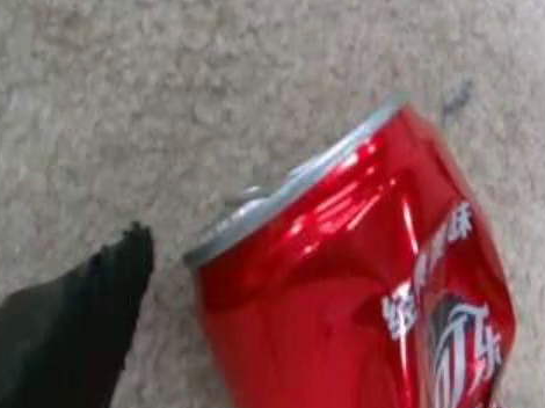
- the floor seen at 12,5 depth (mm): 124
- range the surface at 283,311 to the floor seen at 12,5 (mm): 73
- range to the surface at 154,114 (mm): 135
- the surface at 31,5 camera distance (mm): 125
- depth to the surface at 535,301 (mm): 185
- the surface at 283,311 depth value (mm): 109
